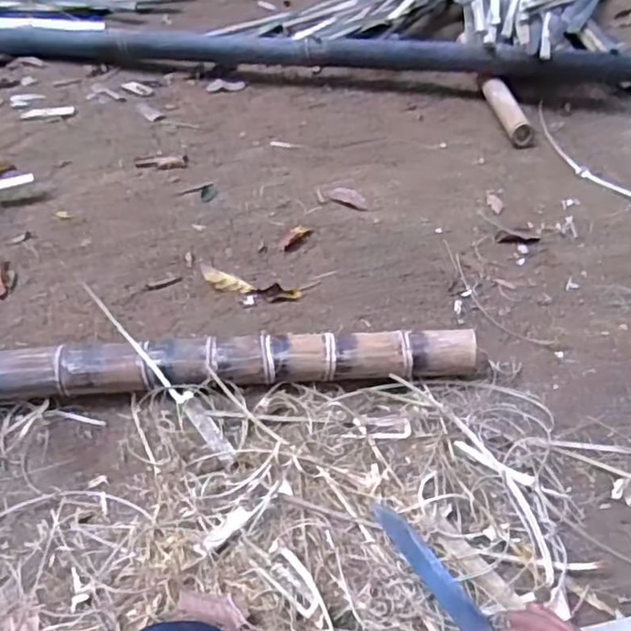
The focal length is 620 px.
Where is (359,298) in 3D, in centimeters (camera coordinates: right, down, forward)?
(9.3, -2.5, 121.3)

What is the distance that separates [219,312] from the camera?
1192 mm

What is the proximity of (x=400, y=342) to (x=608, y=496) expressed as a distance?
0.403 metres

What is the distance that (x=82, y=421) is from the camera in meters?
1.047

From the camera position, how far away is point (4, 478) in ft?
3.203

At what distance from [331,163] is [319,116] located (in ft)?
1.041

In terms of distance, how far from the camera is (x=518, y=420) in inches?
38.33

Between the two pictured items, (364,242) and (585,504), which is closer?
(585,504)

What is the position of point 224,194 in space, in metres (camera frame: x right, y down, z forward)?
(-0.196, -0.263, 1.499)

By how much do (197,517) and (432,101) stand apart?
4.702ft

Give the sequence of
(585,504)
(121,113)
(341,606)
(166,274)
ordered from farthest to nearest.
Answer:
(121,113)
(166,274)
(585,504)
(341,606)

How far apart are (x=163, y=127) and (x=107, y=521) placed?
1.200 metres

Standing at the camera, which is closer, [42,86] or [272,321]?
[272,321]

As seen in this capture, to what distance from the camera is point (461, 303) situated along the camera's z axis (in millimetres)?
1209

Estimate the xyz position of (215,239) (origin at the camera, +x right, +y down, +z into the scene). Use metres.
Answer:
(-0.201, -0.148, 1.374)

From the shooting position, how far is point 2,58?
2176 millimetres

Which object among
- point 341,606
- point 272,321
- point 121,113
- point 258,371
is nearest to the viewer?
point 341,606

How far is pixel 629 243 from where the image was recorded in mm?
1325

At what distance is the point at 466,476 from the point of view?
88.8 cm

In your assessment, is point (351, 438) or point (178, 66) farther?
point (178, 66)

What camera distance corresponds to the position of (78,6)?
7.620 ft

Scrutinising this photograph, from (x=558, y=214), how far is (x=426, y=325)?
49.9 cm

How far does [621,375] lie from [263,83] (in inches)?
57.23
